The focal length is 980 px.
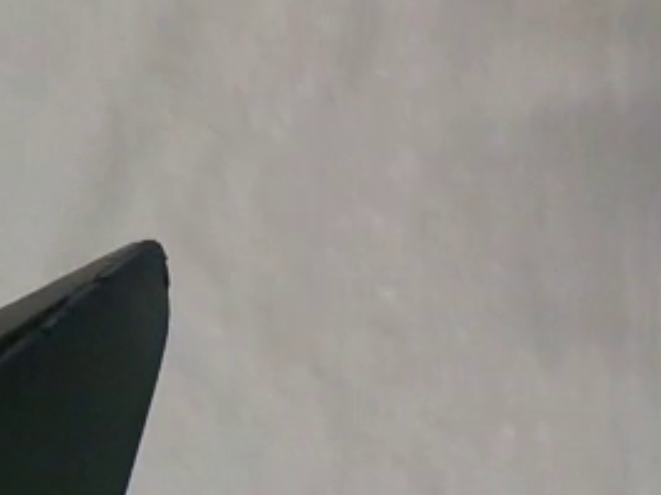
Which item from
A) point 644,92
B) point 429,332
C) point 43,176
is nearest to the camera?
point 644,92

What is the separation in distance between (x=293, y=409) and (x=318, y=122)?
0.085 m

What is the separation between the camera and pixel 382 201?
252 mm

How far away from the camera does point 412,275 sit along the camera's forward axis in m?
0.257

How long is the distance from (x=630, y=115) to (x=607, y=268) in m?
0.040

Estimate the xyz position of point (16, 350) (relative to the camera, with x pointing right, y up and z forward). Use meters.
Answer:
(-0.032, -0.010, 0.107)

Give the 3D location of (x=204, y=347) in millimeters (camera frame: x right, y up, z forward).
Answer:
(-35, -28, 287)

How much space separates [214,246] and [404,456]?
0.259 ft

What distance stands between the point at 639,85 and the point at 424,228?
66 mm

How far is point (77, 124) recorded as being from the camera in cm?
27.4

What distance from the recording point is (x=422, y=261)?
10.02 inches

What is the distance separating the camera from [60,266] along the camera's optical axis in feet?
0.963

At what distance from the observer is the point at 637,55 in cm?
21.7

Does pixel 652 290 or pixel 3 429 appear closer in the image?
pixel 3 429

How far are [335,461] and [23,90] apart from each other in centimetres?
13.5

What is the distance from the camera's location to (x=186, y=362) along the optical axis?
0.292 metres

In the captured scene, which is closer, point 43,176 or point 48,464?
point 48,464

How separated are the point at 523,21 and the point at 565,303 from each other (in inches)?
2.87

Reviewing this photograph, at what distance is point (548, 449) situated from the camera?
0.863ft

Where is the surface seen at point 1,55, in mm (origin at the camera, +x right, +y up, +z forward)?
(-88, 53, 274)

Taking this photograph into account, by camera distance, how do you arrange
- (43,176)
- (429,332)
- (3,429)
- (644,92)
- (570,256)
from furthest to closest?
(43,176) → (429,332) → (570,256) → (644,92) → (3,429)

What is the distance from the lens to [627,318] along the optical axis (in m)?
0.242

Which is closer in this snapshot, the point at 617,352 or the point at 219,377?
the point at 617,352
